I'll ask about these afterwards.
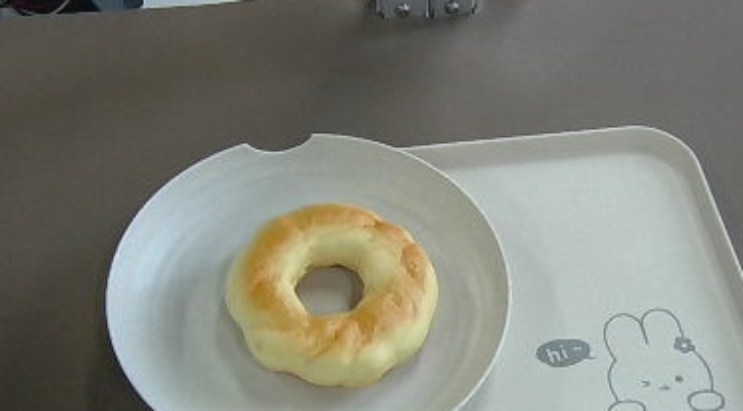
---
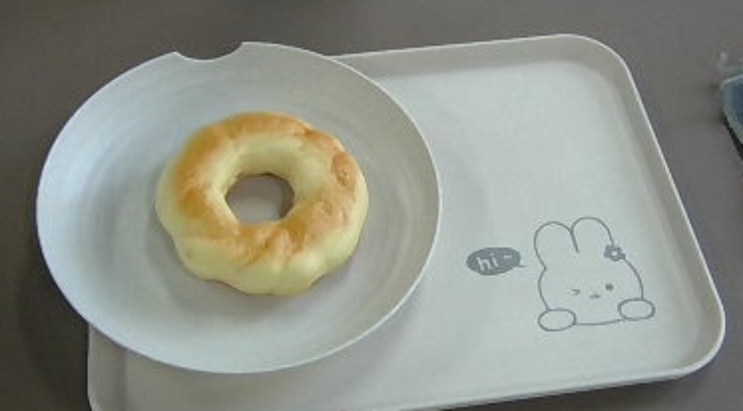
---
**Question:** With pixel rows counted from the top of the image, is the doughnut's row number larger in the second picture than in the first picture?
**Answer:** No.

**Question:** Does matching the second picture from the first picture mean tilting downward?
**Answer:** Yes.

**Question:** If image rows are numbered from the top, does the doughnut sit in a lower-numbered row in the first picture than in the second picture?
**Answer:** No.

